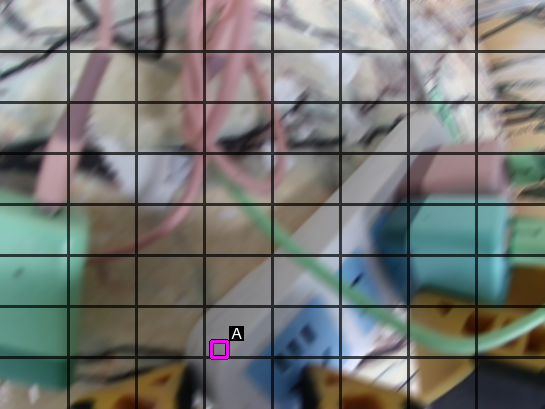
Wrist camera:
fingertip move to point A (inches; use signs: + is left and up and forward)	[+0.1, +0.5, -0.1]
